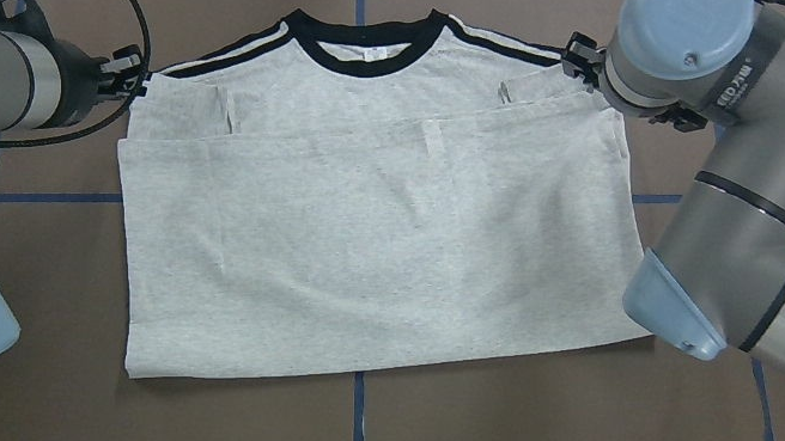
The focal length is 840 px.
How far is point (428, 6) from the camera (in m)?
0.985
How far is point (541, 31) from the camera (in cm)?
98.0
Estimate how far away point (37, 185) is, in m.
0.899
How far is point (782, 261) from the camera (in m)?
0.544
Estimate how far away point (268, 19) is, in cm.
98.2
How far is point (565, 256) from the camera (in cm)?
85.7
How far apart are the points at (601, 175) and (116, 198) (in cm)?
51.6
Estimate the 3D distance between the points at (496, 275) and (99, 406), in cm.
41.5
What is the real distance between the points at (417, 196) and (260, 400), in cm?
26.9
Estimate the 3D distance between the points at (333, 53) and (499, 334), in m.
0.384
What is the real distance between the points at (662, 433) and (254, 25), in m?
0.639
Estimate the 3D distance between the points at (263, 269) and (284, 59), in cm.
26.5
